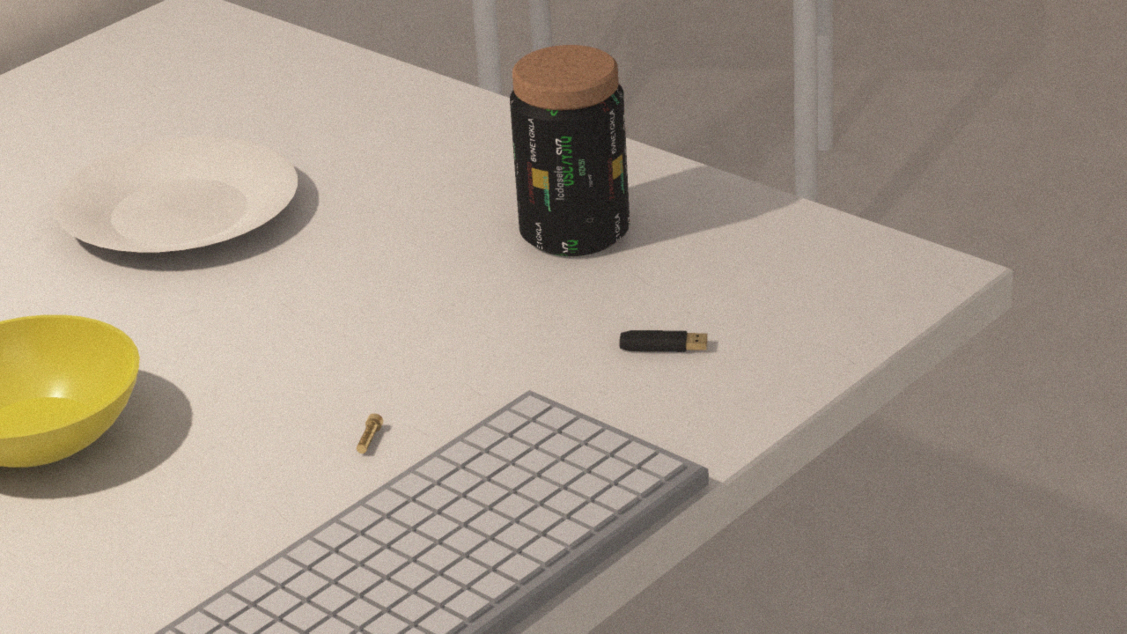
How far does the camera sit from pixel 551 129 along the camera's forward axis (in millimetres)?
1535

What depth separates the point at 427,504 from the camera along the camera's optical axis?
133.5 cm

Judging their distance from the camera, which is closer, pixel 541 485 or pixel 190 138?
pixel 541 485

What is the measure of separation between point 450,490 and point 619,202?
297 millimetres

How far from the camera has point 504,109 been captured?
5.803ft

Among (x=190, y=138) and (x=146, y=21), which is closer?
(x=190, y=138)

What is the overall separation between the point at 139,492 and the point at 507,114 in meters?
0.482

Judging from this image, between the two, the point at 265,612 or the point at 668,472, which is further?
the point at 668,472

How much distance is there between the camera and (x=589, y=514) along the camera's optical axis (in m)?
1.319

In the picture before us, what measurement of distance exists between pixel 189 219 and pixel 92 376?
0.208 m

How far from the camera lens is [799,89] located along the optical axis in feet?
9.810

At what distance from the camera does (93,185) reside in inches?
66.00

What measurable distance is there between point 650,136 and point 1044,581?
3.657ft

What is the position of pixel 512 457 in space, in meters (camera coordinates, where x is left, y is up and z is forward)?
(0.027, -0.076, 1.368)

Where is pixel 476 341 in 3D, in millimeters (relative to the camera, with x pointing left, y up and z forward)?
(52, -14, 1506)

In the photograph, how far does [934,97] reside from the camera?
3572 millimetres

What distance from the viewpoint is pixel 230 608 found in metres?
1.267
